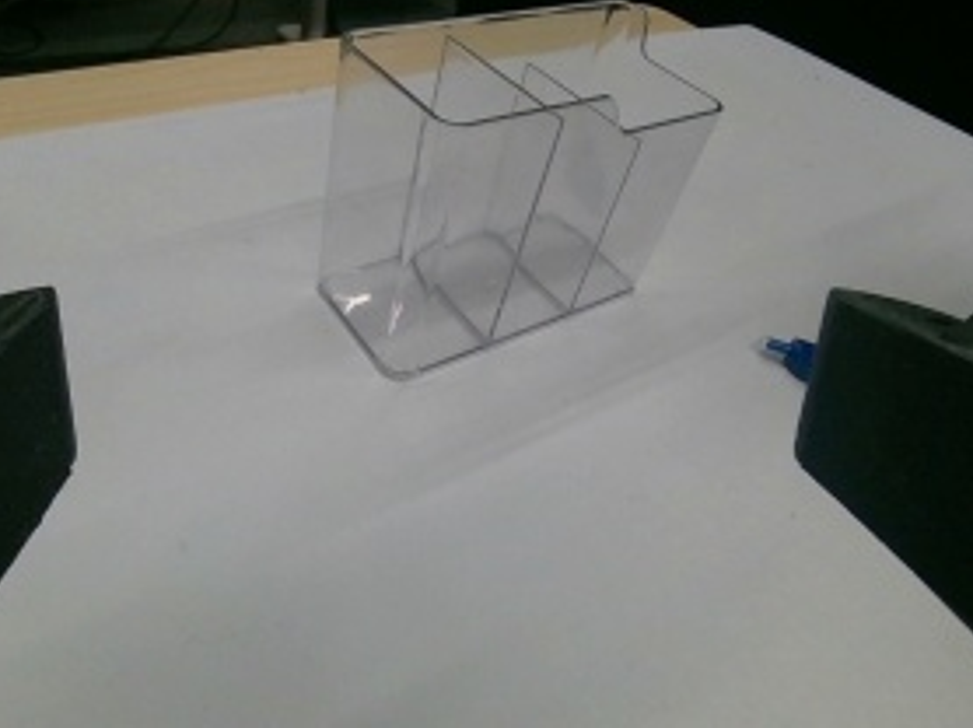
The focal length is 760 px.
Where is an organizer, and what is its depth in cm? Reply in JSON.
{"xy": [523, 134], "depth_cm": 21.3}
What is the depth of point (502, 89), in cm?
23.9
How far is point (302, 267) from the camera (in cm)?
30.6
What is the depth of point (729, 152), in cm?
42.6
